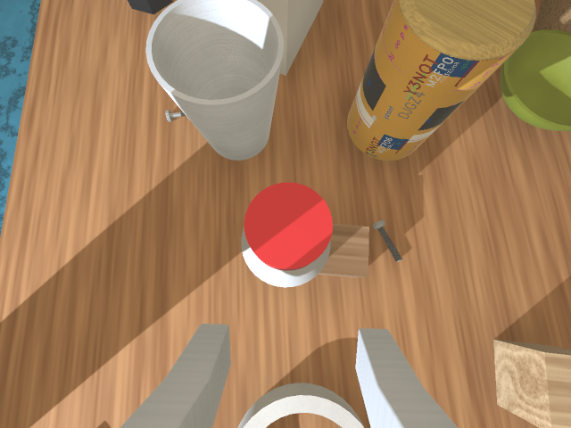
- How far is it from the fingertips to the bolt located at (387,240)?
A: 11.4 in B: 6.0 in C: 3.2 in D: 1.7 in
- B
- How should I move, left or right, to get my gripper in line with the block located at (534,382)?
A: left B: right
- B
- Find the gripper displacement, left-right and up-down in the camera view, that aligns it with the bowl located at (540,80).
A: right: 8.7 in, up: 4.6 in B: left: 8.7 in, down: 4.6 in C: right: 8.7 in, down: 4.6 in D: left: 8.7 in, up: 4.6 in
- A
- The bolt located at (173,115) on the left side of the tool?
A: Yes B: No
- A
- How far must the jaws travel forward to reach the level of the bowl located at (540,80)?
A: 5.3 in B: 8.4 in
- B
